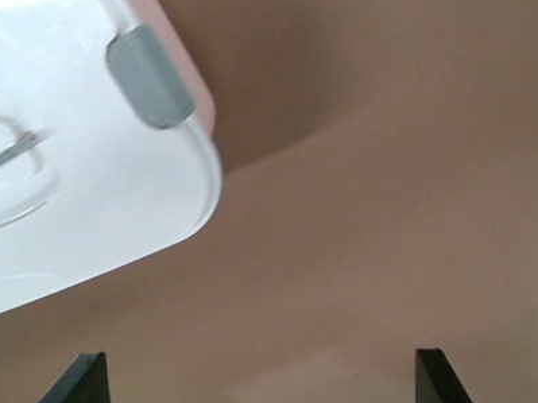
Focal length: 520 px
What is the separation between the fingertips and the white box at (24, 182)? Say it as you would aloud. twelve inches
